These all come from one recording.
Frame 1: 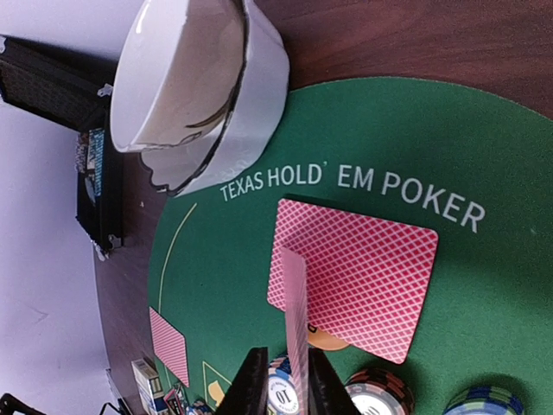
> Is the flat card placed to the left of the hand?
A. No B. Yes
A
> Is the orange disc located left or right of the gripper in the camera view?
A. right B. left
A
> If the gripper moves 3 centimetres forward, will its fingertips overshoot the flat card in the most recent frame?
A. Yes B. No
B
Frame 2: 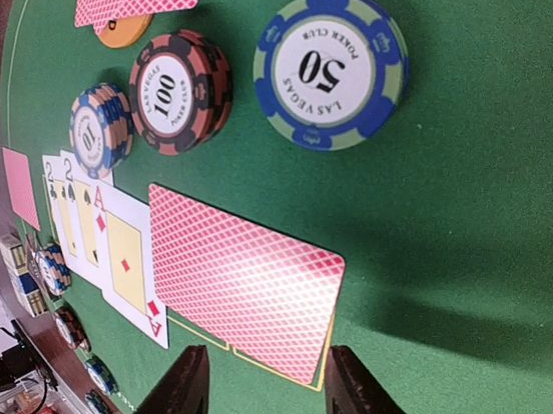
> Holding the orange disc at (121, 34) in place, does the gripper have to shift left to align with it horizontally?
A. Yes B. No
A
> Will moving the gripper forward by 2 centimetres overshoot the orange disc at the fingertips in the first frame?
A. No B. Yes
A
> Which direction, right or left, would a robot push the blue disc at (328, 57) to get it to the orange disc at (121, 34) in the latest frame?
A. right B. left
B
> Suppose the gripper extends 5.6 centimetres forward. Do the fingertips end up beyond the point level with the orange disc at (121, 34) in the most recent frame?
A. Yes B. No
B
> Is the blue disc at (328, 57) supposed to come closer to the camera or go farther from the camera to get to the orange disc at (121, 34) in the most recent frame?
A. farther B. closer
A
